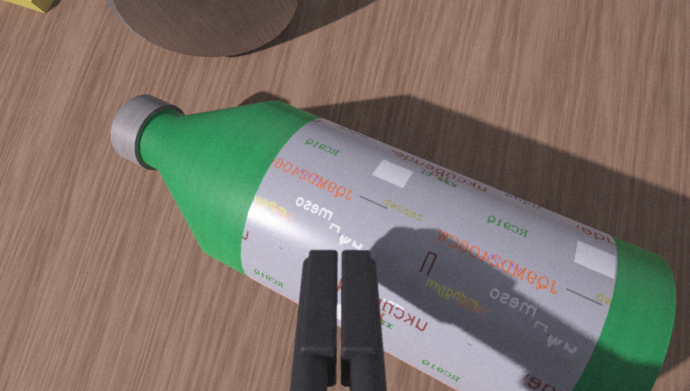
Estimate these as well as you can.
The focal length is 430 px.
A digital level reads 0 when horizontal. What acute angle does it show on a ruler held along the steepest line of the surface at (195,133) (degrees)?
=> 30°
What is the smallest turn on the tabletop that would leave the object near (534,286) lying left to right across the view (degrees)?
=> 27°
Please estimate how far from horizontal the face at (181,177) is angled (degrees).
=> 38°
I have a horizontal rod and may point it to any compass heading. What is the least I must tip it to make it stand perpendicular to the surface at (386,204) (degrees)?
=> 77°
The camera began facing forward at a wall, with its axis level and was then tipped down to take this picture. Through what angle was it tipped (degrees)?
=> 73°
